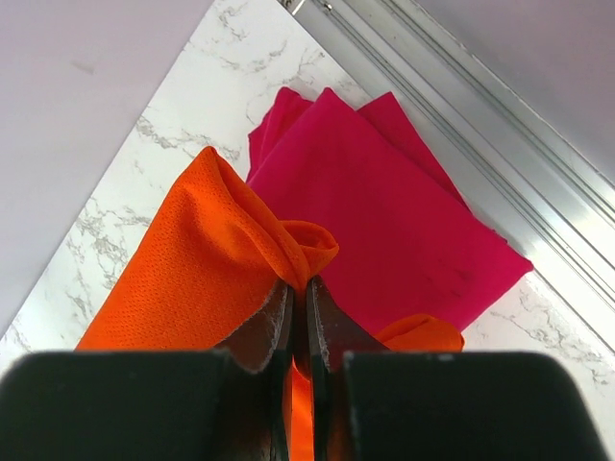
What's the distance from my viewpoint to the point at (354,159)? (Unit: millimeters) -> 286mm
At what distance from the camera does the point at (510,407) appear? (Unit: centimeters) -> 3.1cm
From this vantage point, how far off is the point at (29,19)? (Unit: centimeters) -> 28.2cm
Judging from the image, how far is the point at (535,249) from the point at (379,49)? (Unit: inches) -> 7.7in
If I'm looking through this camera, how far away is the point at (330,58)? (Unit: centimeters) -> 31.6cm
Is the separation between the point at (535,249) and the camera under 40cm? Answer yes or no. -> yes
